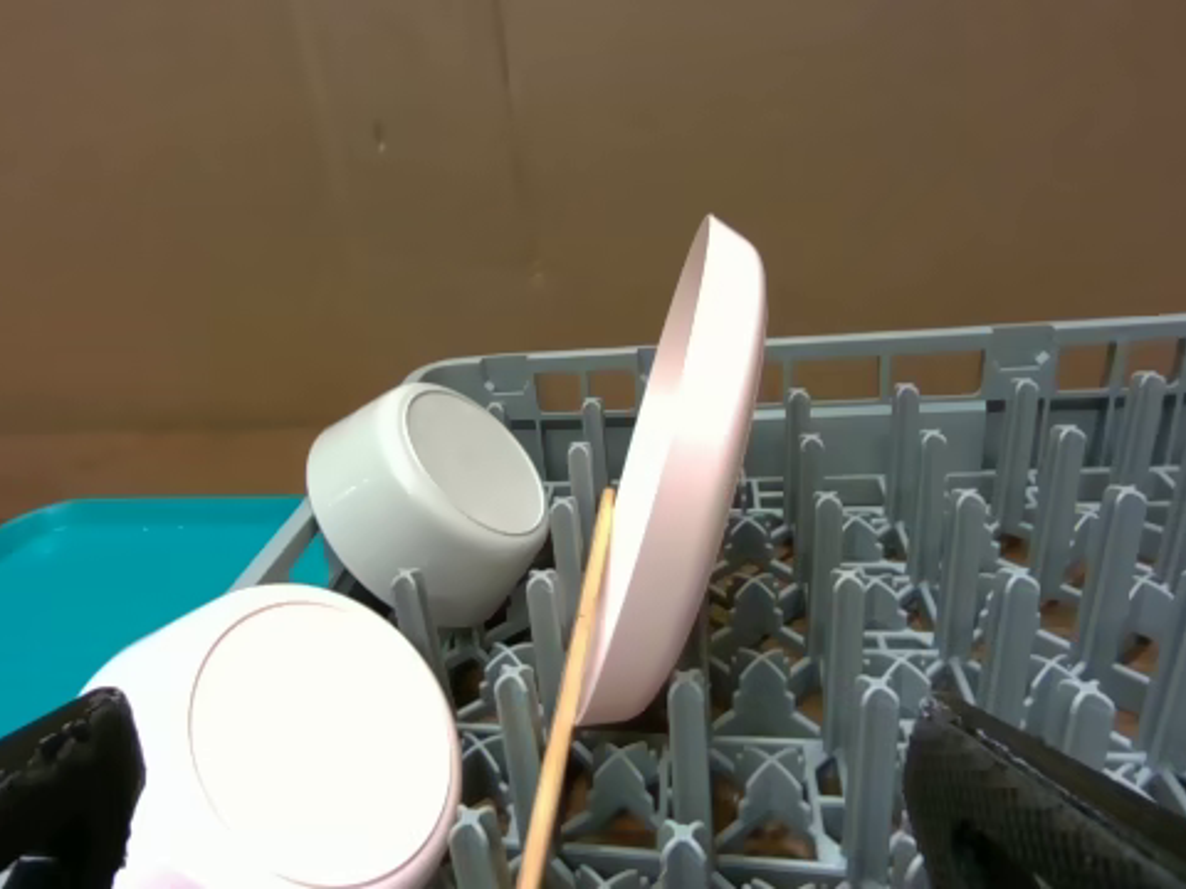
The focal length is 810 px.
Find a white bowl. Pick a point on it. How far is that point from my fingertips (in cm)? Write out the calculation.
Where the fingertips would meet: at (517, 735), depth ≈ 9.5 cm
White bowl: at (423, 482), depth ≈ 32.7 cm
Ahead = object depth - fingertip depth = 32.7 - 9.5 = 23.2 cm
Right of the fingertips ≈ -3.9 cm
Down from the fingertips ≈ -1.8 cm
Total distance = √(ahead² + right² + down²) = √(23.2² + (-3.9)² + (-1.8)²) = 23.6 cm
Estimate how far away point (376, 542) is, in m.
0.327
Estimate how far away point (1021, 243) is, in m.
0.513
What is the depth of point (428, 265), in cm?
61.9
